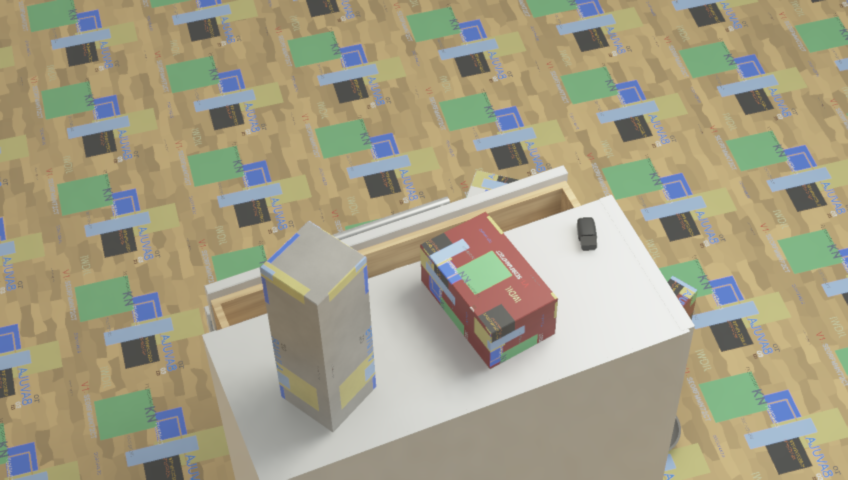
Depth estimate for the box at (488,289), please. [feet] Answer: approximately 5.1 ft
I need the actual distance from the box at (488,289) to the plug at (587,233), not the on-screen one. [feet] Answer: approximately 0.5 ft
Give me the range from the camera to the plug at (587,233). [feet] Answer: approximately 5.5 ft
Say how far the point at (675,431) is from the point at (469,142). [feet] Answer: approximately 1.9 ft
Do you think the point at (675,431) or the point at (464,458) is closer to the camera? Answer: the point at (464,458)
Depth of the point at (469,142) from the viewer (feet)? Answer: approximately 7.8 ft
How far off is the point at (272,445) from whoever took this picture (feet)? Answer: approximately 5.0 ft
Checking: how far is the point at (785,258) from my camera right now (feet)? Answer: approximately 7.3 ft
